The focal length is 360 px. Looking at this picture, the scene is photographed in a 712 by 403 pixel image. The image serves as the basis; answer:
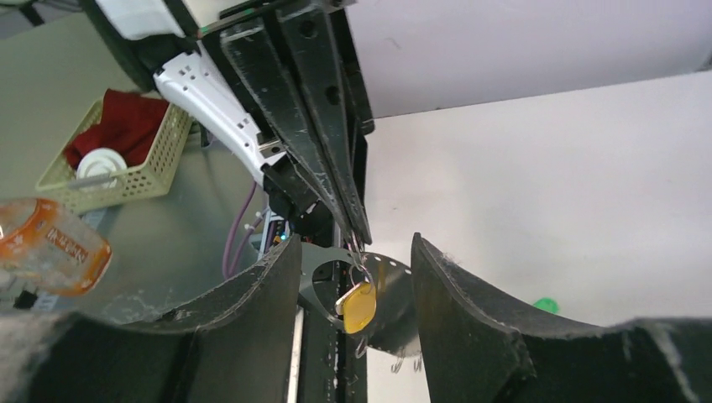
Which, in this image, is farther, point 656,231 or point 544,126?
point 544,126

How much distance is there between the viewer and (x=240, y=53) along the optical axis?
164 mm

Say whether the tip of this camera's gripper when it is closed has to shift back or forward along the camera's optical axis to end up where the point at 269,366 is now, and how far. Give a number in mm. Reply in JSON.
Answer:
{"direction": "back", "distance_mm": 57}

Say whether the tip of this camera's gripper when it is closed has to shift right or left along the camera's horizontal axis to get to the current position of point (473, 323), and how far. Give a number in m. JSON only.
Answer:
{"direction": "right", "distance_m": 0.023}

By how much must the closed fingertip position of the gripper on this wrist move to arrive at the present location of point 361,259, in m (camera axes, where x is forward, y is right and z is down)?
(0.047, 0.003, 0.015)

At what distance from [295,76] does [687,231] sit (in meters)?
0.550

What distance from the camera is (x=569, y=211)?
0.515m

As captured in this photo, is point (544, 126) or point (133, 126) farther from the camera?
point (133, 126)

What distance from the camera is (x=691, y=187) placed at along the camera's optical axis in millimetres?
504

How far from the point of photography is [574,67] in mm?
706

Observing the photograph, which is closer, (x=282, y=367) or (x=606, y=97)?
(x=282, y=367)

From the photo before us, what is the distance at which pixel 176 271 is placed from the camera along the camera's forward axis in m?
0.565

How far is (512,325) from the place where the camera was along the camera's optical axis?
0.063 m

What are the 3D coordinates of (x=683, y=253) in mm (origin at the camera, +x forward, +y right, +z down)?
(449, 406, 64)

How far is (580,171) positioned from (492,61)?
10.96 inches

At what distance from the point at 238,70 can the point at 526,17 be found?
639 mm

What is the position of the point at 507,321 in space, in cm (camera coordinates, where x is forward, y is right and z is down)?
(6.7, 2.8, 2.2)

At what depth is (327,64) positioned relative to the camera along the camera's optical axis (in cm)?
17.4

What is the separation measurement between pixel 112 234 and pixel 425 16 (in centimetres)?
67.7

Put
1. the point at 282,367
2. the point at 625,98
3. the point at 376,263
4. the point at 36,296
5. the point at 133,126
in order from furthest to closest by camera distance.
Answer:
the point at 133,126 > the point at 625,98 > the point at 36,296 > the point at 376,263 > the point at 282,367

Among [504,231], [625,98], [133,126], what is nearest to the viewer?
[504,231]

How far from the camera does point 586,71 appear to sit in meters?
0.712

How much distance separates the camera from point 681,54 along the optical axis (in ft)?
2.243

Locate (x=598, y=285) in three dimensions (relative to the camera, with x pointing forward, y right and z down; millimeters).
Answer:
(443, 296, 104)

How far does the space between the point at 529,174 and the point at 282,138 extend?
48.6 cm

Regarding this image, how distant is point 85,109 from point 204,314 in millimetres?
1092

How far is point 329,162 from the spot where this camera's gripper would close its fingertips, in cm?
5.5
